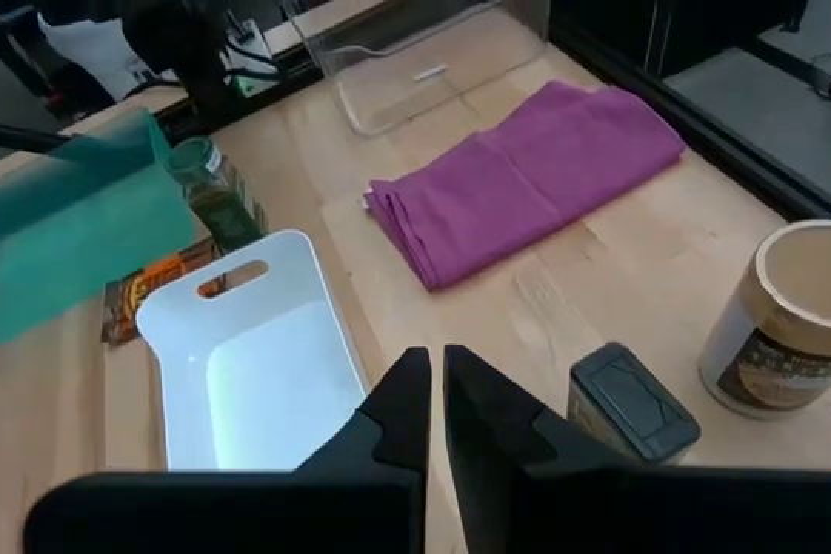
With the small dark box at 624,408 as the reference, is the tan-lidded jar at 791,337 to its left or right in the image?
right
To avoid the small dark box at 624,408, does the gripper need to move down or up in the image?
up
